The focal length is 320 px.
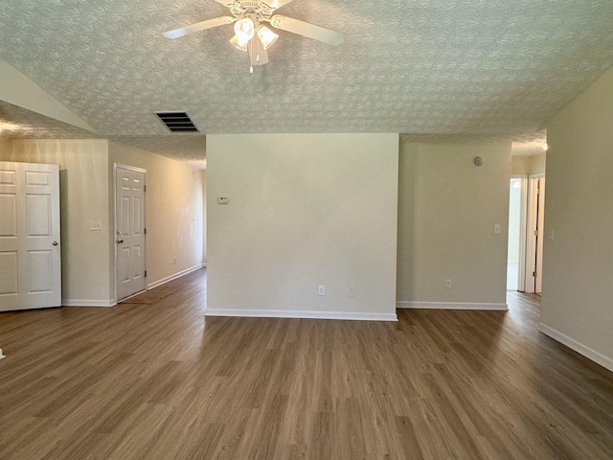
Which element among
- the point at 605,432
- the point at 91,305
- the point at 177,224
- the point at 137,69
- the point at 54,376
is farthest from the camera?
the point at 177,224

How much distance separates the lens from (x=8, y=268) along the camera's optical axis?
416 centimetres

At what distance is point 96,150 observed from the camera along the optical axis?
443 cm

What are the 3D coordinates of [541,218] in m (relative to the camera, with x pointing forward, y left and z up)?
(5.31, -3.96, 0.20)

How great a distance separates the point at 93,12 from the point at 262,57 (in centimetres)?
141

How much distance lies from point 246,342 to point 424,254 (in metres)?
2.82

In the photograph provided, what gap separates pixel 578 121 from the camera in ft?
10.4

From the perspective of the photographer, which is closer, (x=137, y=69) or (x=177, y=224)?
(x=137, y=69)

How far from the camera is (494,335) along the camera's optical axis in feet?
11.6

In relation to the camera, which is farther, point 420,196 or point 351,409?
point 420,196

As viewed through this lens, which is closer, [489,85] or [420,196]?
[489,85]

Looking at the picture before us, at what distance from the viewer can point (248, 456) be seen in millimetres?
1729

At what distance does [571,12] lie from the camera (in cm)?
232

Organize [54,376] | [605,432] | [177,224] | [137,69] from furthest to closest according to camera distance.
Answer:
[177,224] > [137,69] > [54,376] > [605,432]

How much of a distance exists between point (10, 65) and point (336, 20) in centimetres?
308

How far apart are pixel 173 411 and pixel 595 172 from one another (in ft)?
13.4

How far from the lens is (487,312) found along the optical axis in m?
4.39

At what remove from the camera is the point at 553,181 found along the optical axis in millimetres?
3555

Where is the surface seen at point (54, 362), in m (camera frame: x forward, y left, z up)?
(2.78, 2.23, -1.17)

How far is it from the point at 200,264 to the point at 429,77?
6722 mm

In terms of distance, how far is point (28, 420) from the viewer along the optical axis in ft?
6.59

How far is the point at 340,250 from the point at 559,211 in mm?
2448

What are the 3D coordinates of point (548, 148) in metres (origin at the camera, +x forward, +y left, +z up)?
(3.65, -2.80, 0.95)
